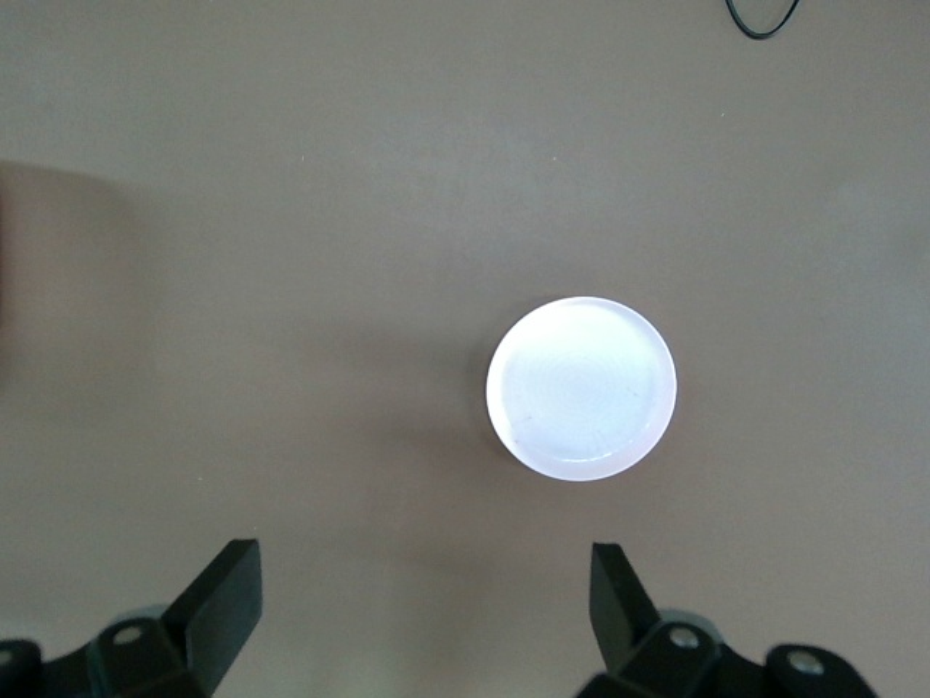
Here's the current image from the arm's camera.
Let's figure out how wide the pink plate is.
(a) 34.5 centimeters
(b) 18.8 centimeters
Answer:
(b)
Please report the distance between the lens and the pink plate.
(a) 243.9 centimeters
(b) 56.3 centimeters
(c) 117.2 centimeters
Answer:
(b)
